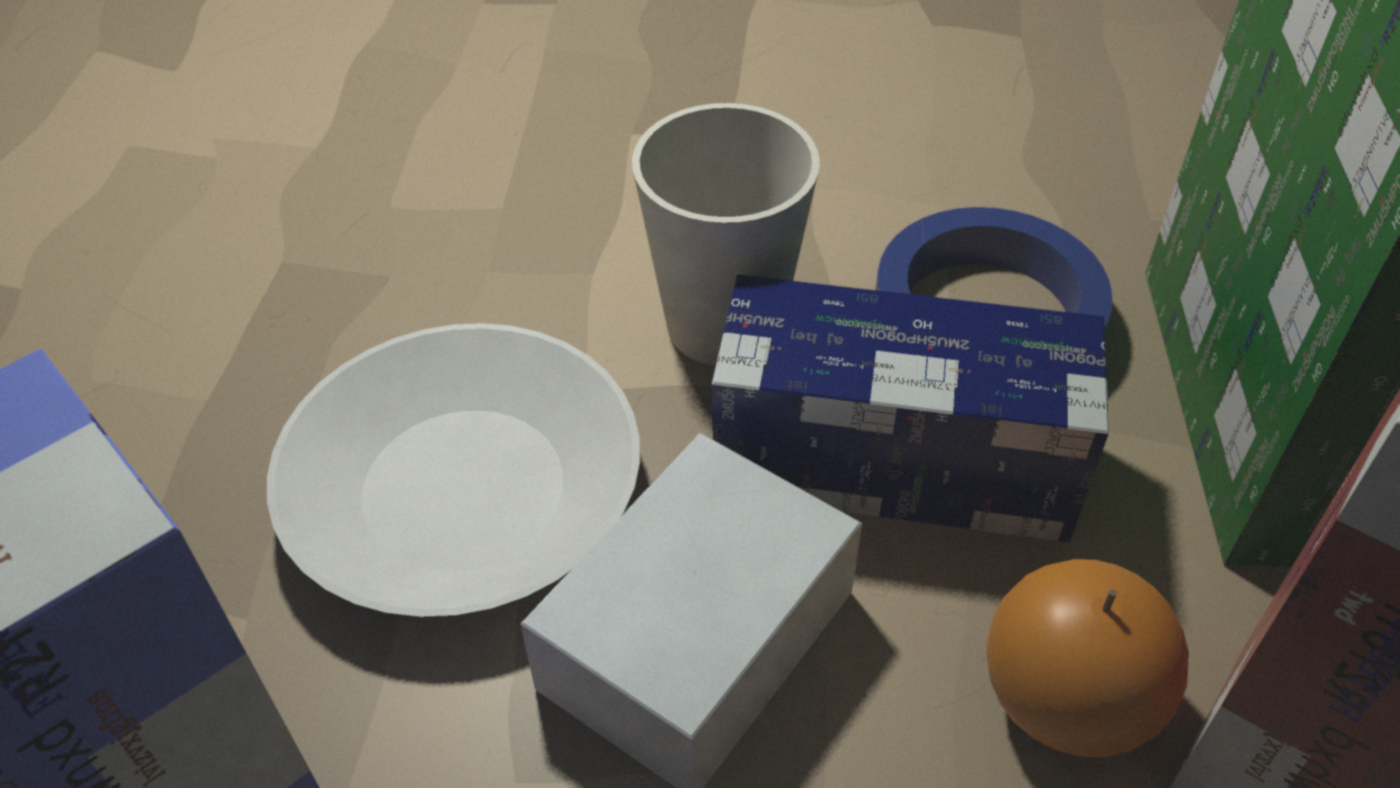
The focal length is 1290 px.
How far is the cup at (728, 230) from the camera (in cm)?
51.8
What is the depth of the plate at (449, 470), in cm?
49.4
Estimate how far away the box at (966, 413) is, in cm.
45.6
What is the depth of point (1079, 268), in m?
0.574
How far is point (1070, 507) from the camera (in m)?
0.489
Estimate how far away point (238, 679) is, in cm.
30.7
